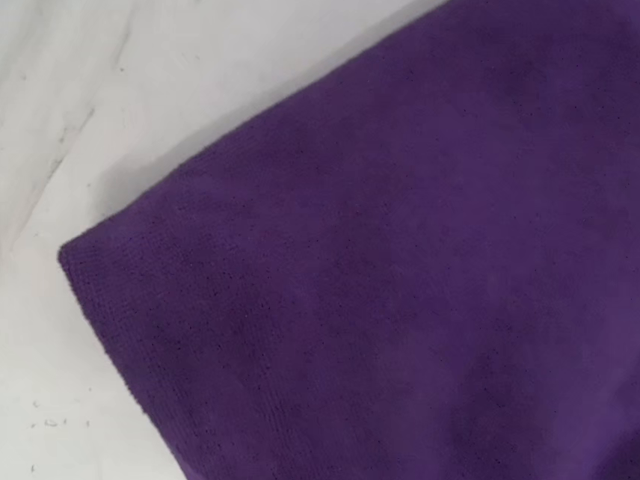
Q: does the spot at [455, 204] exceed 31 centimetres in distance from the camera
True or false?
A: false
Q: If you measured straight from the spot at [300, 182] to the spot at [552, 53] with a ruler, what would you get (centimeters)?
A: 6.4 centimetres or so.
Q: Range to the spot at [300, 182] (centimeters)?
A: 12.8 centimetres.
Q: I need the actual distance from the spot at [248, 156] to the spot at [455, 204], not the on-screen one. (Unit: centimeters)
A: Best guess: 5.2 centimetres.
